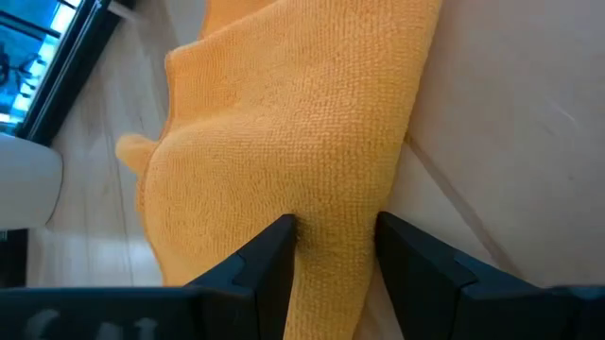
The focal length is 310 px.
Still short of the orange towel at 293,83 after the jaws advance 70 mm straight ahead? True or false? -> False.
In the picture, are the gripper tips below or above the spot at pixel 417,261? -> Above.
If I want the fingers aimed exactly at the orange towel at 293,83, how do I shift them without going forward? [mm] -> left: 15 and up: 47
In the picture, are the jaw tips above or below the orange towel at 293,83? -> Below.
